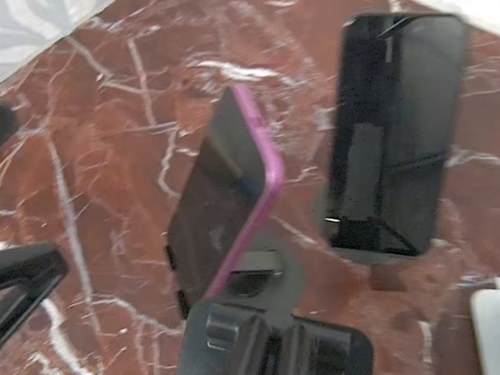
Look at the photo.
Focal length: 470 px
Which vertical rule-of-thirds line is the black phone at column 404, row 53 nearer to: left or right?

right

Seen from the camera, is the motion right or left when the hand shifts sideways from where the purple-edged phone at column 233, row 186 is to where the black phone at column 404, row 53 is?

right

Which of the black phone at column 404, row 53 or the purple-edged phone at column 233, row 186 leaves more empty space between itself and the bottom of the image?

the black phone

